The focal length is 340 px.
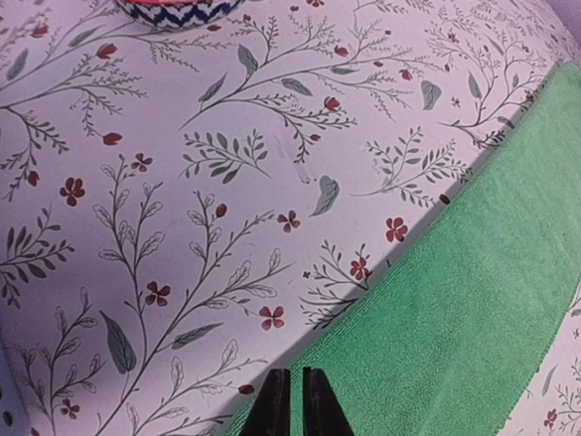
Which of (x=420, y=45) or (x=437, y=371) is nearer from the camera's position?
(x=437, y=371)

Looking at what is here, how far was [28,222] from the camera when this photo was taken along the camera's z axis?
0.520ft

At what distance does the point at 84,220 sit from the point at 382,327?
0.181 metres

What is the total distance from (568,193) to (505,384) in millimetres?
198

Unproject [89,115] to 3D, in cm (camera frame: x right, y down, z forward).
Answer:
(-12.7, -6.4, 18.2)

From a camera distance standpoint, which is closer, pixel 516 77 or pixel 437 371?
pixel 437 371

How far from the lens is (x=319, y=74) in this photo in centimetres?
22.4

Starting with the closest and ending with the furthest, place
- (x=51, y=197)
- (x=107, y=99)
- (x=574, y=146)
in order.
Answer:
(x=51, y=197) < (x=107, y=99) < (x=574, y=146)

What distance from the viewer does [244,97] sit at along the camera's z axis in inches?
8.15

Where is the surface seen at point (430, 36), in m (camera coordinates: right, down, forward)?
(0.130, -0.169, 0.266)

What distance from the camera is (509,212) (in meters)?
0.228

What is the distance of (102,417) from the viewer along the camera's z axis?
0.142 m

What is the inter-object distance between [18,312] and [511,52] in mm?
500

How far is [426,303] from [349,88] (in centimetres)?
15.4

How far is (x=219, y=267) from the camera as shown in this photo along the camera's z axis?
178 mm

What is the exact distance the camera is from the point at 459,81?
257mm

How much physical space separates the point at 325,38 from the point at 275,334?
0.213 m

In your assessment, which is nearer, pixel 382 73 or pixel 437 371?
pixel 437 371

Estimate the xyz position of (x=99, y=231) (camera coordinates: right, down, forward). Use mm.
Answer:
(-106, 8, 168)

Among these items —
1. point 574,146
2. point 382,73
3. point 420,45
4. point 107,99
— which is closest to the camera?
point 107,99

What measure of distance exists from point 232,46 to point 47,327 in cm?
21.6

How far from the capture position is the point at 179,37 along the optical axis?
0.210 metres

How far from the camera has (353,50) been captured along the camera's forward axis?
23.8cm
